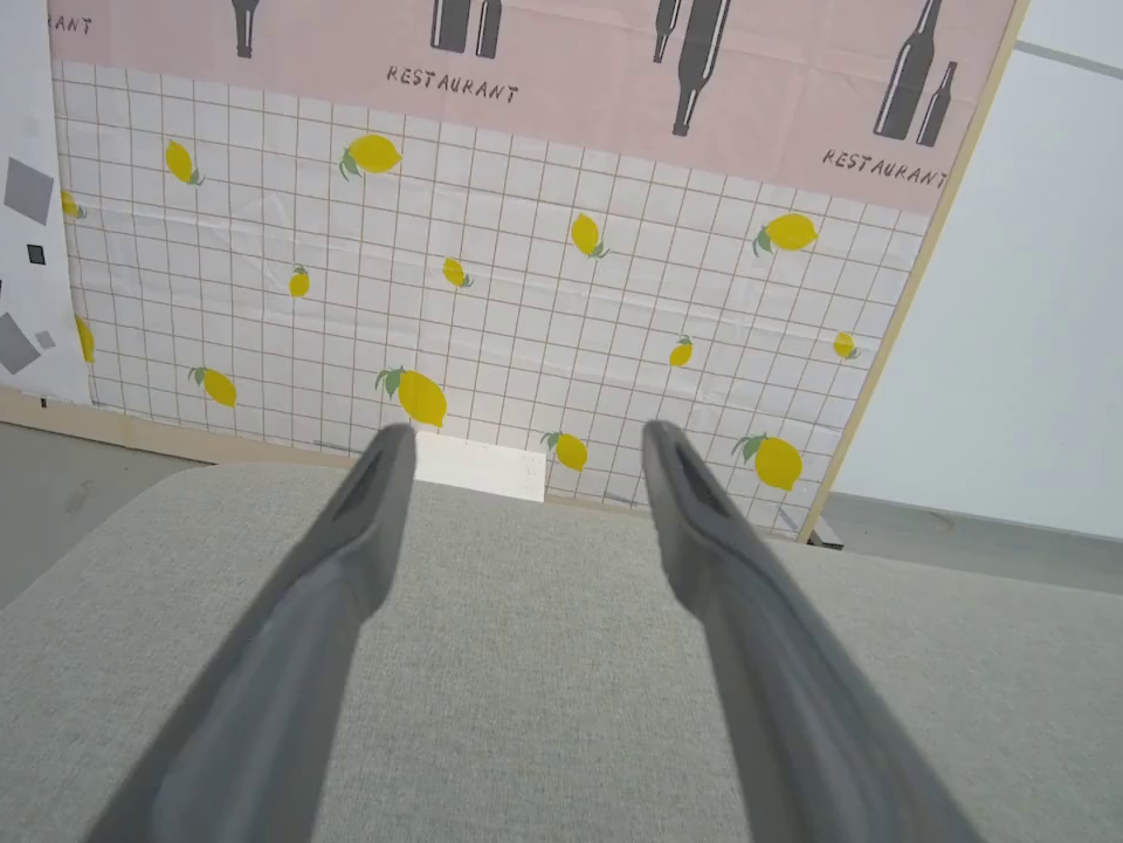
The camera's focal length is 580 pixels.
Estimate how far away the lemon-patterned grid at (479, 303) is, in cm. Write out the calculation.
Physical size ≈ 126.3 cm
Opposite edges: (68, 229), (865, 374)
Size in the image = √((865 - 68)² + (374 - 229)²) = 810 px
Distance = focal length × physical size / size in the image = 580 × 126.3 / 810 = 90.4 cm
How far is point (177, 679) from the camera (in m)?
0.262
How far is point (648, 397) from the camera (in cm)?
92.4
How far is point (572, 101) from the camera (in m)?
0.768
